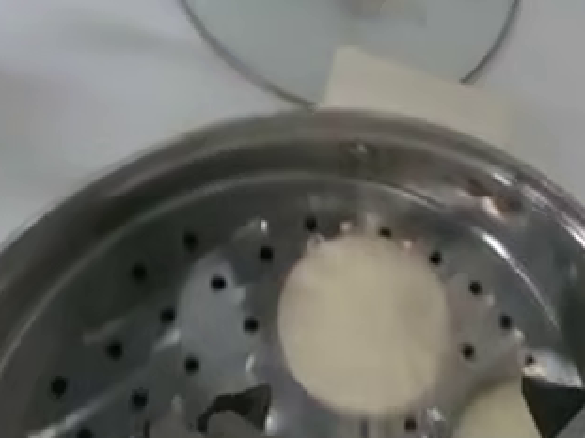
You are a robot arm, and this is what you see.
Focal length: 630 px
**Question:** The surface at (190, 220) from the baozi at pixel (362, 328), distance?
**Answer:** 8.7 cm.

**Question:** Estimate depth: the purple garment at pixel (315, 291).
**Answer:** This photo doesn't show any purple garment.

